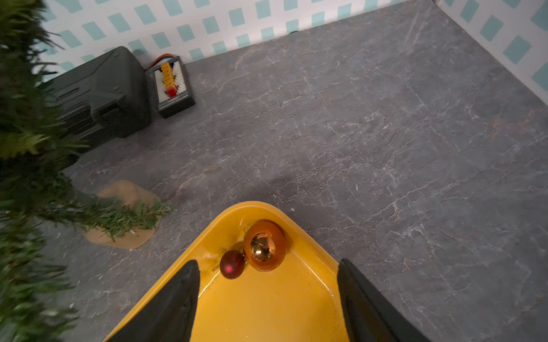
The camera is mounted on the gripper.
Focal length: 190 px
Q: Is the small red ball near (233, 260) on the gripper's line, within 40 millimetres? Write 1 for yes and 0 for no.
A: 0
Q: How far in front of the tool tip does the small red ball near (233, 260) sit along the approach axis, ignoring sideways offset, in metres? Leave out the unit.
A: 0.083
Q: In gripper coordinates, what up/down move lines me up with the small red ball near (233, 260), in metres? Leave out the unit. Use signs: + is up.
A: -0.094
